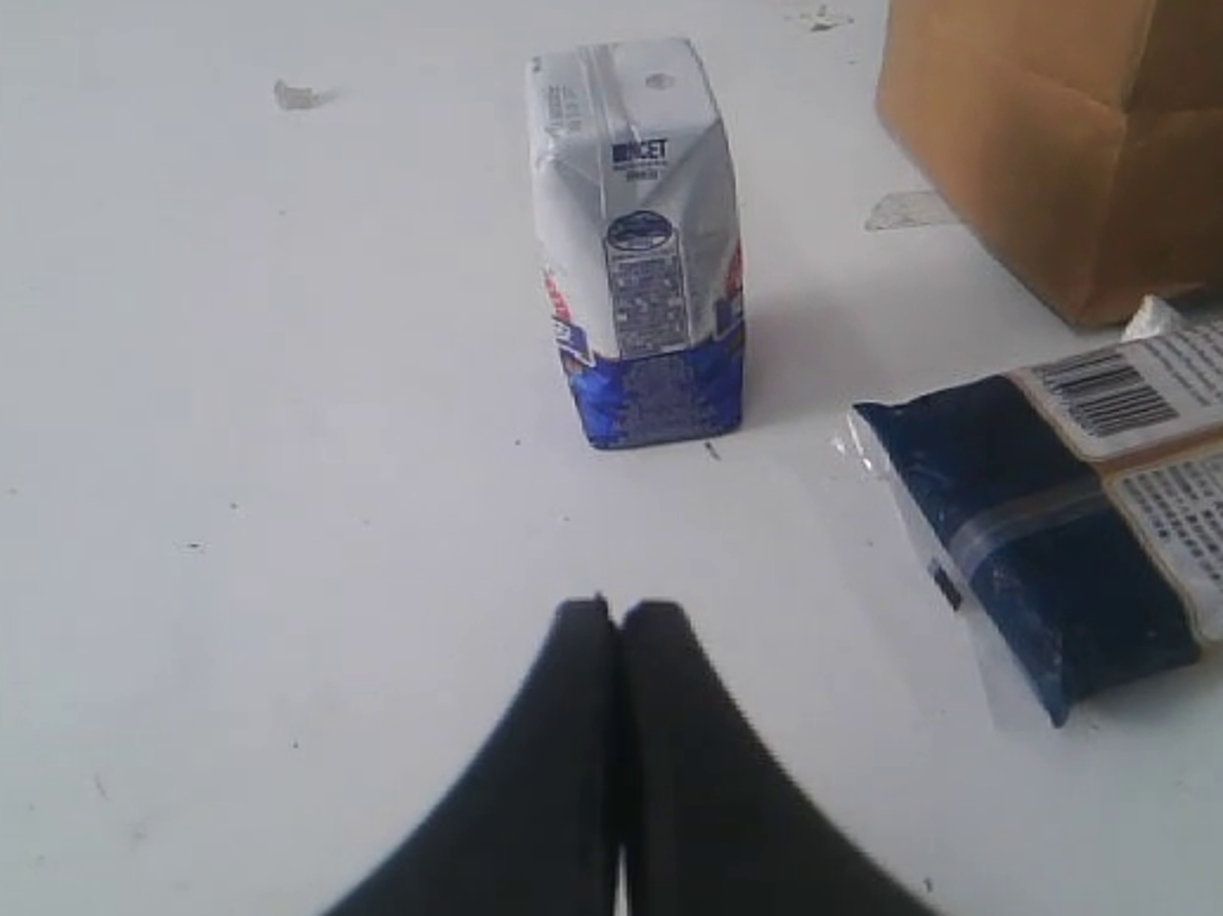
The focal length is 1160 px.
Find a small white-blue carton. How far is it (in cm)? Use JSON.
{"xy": [642, 252], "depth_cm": 28.3}
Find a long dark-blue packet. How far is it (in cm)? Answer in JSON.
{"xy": [1141, 510], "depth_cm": 26.5}
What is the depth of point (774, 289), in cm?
37.5
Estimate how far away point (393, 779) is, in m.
0.262
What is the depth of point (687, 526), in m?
0.306
